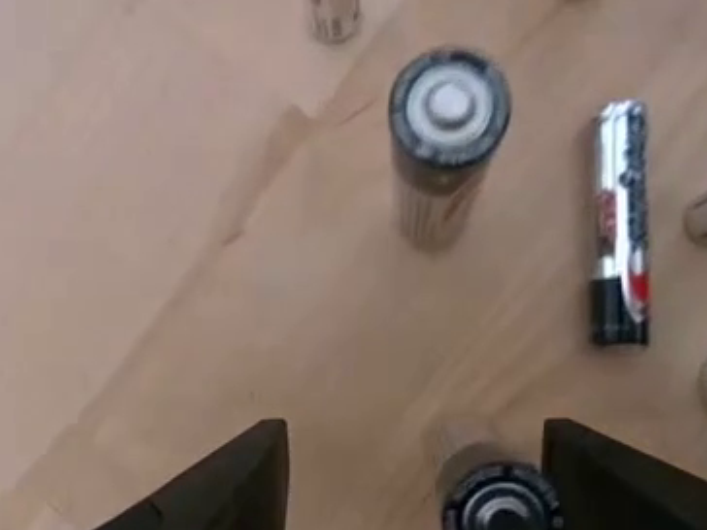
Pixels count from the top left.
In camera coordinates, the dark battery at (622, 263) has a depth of 10.7 centimetres.
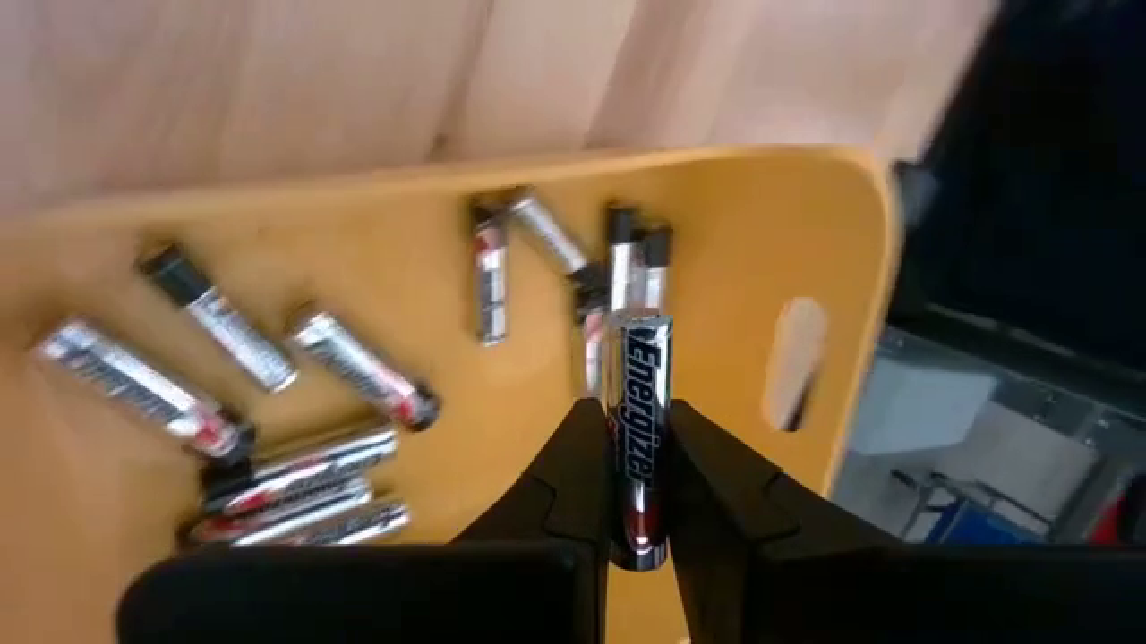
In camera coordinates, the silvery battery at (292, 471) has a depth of 15.6 centimetres.
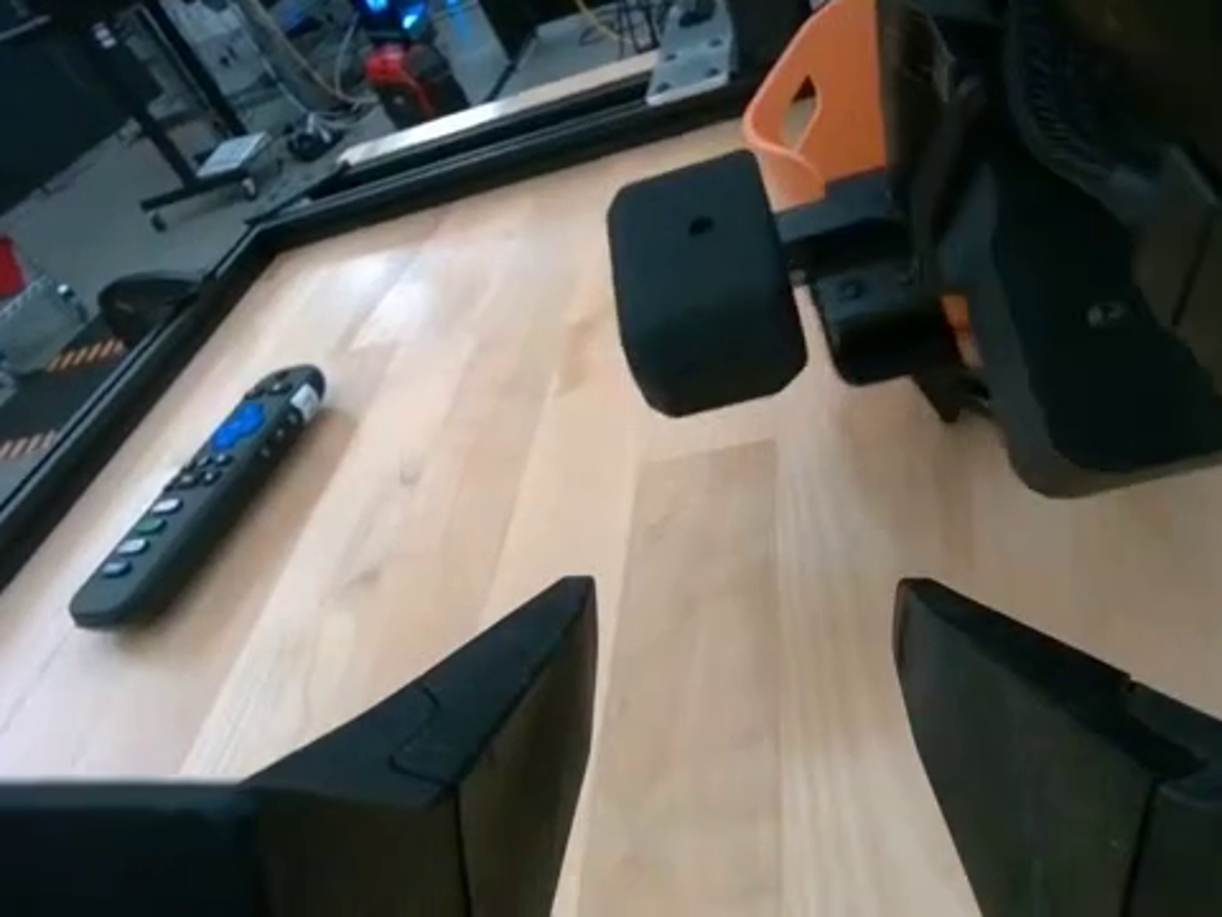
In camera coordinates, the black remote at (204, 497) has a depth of 32.2 centimetres.
